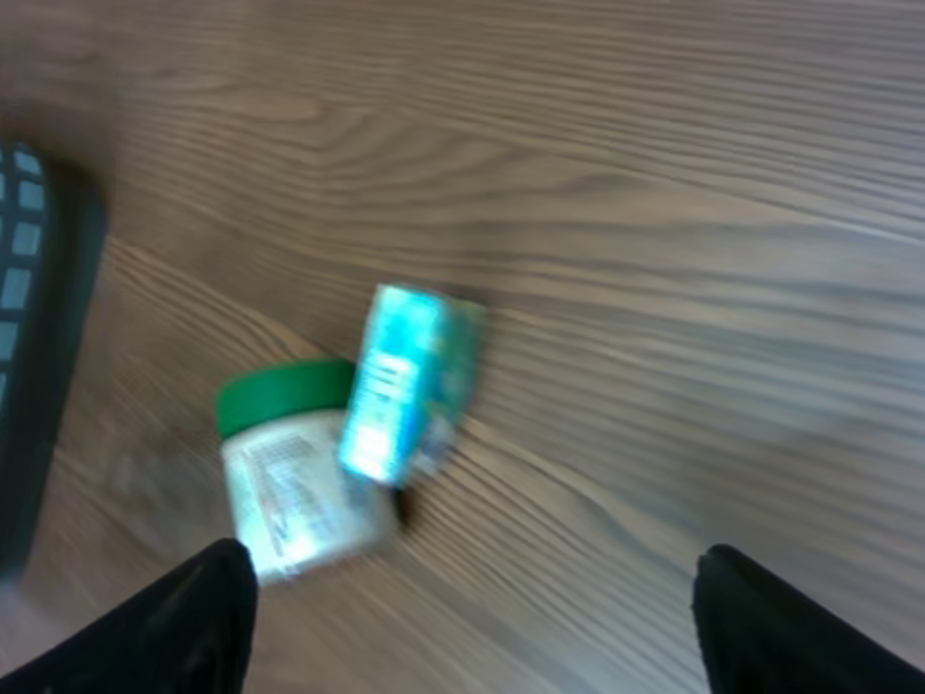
Would taping a card over the right half of the image leave the green lid mostly uncovered?
1. no 2. yes
Answer:
2
Relative to the green lid, is the camera's pointing error a rightward one?
1. yes 2. no
Answer:
1
